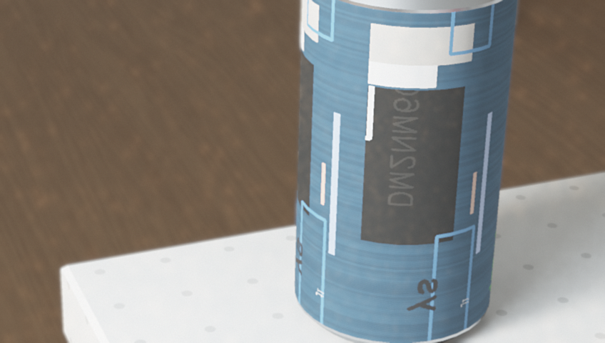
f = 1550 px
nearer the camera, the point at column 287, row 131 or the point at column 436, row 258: The point at column 436, row 258
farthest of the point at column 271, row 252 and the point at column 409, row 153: The point at column 271, row 252
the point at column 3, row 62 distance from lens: 266.1 cm
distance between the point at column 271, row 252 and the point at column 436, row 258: 8.9 cm
